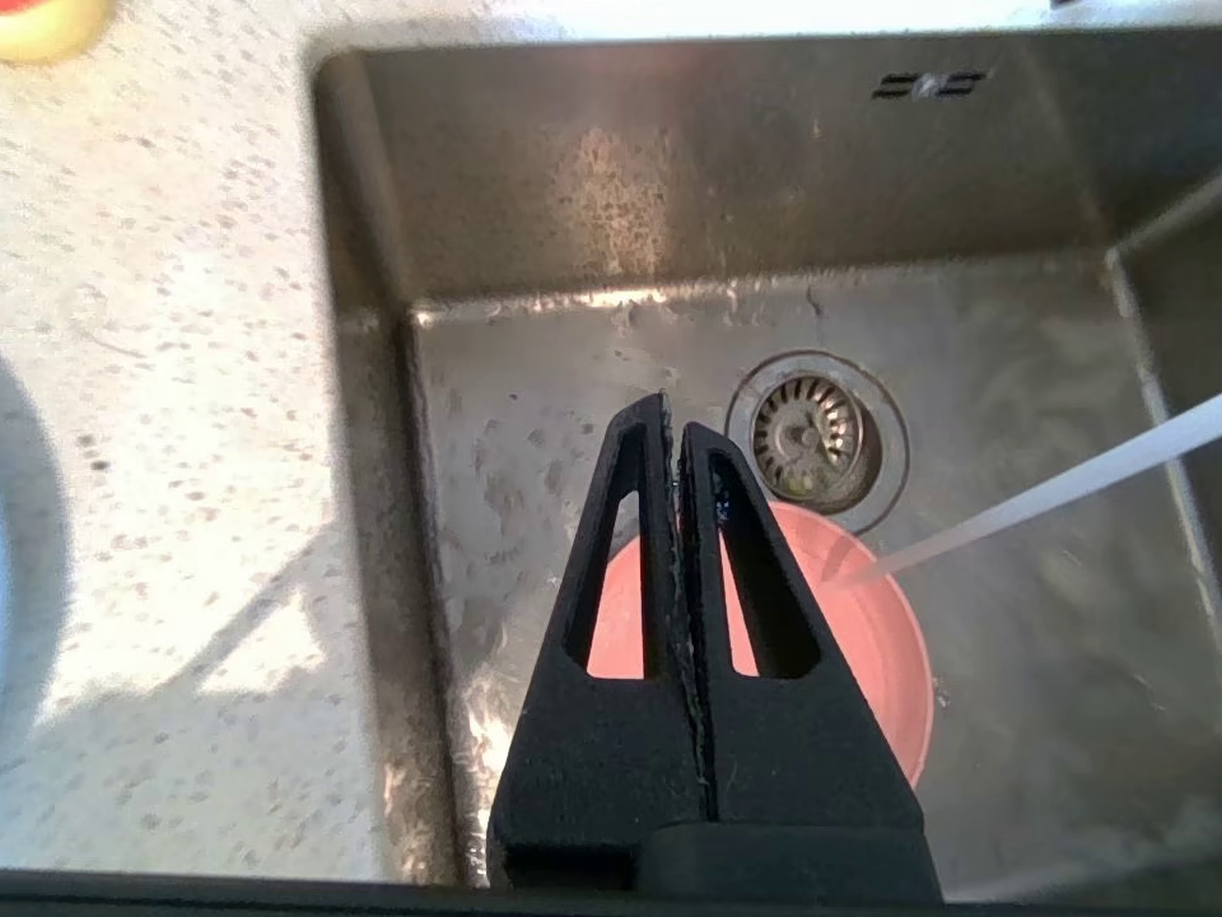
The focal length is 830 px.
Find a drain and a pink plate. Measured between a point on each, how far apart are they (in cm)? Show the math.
Drain: at (814, 418), depth: about 50.7 cm
Pink plate: at (870, 613), depth: about 47.0 cm
Offset across the image: about 11.5 cm
Depth offset = 50.7 - 47.0 = 3.7 cm
Distance = sqrt(offset across the image^2 + depth offset^2) = sqrt(11.5^2 + 3.7^2) = 12.1 cm
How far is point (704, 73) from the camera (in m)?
0.332
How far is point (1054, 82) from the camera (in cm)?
37.5
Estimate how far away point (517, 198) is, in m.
0.399
